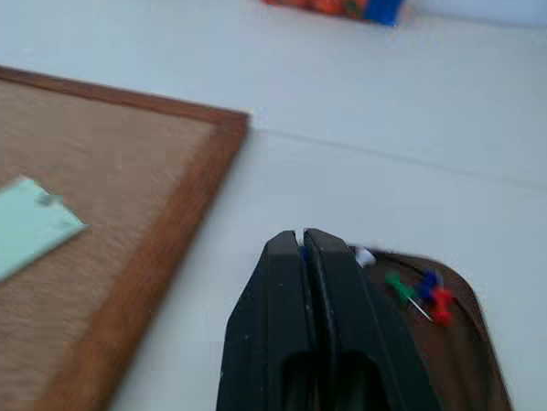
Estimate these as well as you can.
[request] From where this photo was taken, how far away is the spot at pixel (54, 190) (meters)?
[reply] 0.200 metres.
[request] Any idea how far the small brown tray seen at (478, 357) is from the spot at pixel (127, 121) (meters)?
[reply] 0.254 metres.
[request] Figure out whether the spot at pixel (80, 261) or the spot at pixel (221, 383) is nearer the camera.
[reply] The spot at pixel (221, 383).
